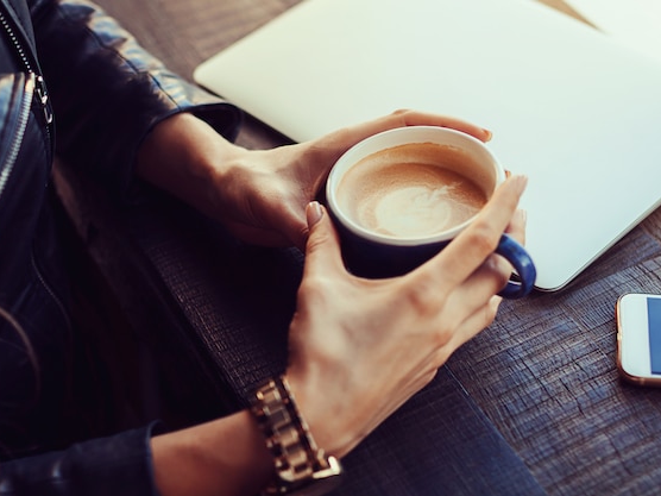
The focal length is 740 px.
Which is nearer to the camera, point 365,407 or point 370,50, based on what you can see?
point 365,407

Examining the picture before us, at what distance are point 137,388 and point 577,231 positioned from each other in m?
0.66

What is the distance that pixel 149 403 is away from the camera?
41.2 inches

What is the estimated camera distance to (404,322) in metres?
0.55

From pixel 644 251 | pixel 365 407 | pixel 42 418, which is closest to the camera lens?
pixel 365 407

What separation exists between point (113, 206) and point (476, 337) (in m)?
0.45

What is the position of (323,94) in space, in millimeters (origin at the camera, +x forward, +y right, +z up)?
(873, -8, 182)

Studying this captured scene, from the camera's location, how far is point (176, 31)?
1065 millimetres

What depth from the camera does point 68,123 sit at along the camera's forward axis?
0.90m

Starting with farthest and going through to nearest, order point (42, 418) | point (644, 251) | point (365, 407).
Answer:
1. point (42, 418)
2. point (644, 251)
3. point (365, 407)

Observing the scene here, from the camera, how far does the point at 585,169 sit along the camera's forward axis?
29.4 inches

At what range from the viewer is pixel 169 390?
3.16ft

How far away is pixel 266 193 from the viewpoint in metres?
0.72

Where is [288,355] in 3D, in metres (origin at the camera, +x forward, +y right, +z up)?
(0.60, -0.03, -0.09)

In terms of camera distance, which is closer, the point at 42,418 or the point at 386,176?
the point at 386,176

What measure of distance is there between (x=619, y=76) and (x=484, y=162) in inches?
12.4

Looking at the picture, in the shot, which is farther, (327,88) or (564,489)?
(327,88)

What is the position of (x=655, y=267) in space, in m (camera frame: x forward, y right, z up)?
(0.70, 0.31, -0.02)

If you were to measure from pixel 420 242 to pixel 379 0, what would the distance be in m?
0.55

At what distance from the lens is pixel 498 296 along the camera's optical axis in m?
0.64

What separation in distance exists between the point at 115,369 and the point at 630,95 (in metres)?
0.78

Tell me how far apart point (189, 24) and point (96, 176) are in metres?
0.33

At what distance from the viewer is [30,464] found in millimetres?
603
